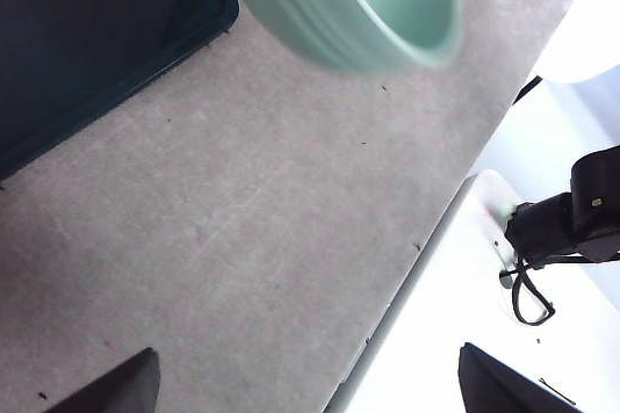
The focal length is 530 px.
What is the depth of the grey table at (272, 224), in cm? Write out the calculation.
Physical size ≈ 26.1 cm
Opposite edges: (100, 119), (390, 296)
Size in the image = sqrt((390 - 100)^2 + (296 - 119)^2) = 340 px
Distance from the camera = focal length * physical size / size in the image = 530 * 26.1 / 340 = 40.7 cm
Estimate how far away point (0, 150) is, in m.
0.311
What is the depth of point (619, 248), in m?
0.466
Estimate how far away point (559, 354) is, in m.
0.533
